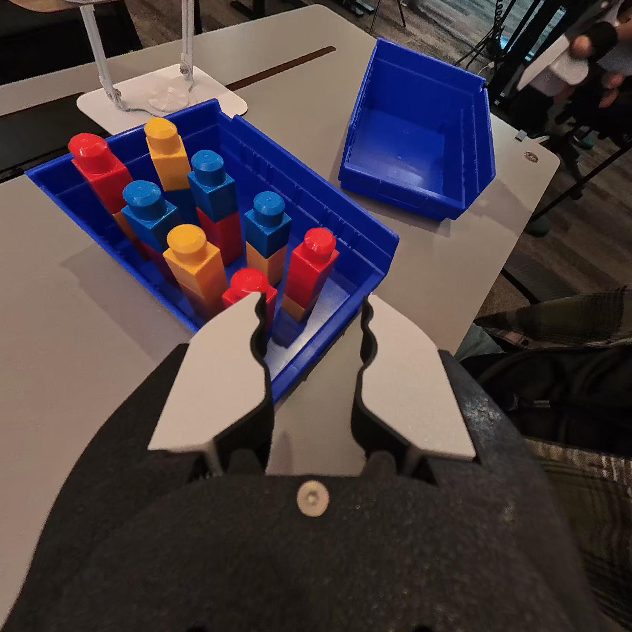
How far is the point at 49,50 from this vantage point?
828mm

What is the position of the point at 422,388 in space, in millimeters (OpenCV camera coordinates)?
(31, 21, 77)

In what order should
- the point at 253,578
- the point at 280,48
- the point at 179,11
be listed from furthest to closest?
1. the point at 179,11
2. the point at 280,48
3. the point at 253,578

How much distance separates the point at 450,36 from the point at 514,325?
372.2 cm

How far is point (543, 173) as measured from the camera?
23.16 inches

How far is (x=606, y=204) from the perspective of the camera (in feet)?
6.53

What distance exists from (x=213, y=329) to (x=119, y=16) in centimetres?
143.0

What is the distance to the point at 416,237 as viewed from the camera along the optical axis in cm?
43.4

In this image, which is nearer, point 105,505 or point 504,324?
point 105,505

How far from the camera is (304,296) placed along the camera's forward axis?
27.5 cm

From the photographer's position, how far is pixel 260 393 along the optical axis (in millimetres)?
74

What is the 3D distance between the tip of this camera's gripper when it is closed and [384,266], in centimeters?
19.9

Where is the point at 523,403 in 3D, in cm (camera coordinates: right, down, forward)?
(26.8, 11.3, 34.2)

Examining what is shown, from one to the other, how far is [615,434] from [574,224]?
2.27 metres

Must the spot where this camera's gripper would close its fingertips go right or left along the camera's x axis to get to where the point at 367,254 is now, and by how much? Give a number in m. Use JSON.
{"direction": "right", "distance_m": 0.063}

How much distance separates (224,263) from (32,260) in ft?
0.69

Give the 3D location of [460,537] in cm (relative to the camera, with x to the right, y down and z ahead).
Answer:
(2.4, 3.7, 4.5)

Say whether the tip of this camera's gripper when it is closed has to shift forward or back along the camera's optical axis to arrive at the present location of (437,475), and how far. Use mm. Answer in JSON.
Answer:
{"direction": "back", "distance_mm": 87}

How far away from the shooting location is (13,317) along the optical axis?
27.4cm

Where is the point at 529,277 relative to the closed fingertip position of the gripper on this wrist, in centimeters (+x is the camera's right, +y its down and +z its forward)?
(41.7, -6.5, 37.3)

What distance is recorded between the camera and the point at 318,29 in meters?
0.66

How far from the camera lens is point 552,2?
1.17 m

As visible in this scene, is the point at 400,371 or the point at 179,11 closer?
the point at 400,371

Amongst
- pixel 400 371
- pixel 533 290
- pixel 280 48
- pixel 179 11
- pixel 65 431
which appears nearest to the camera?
pixel 400 371

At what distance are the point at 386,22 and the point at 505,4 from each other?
1.78m

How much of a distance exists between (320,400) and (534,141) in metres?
0.81

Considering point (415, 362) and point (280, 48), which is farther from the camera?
point (280, 48)
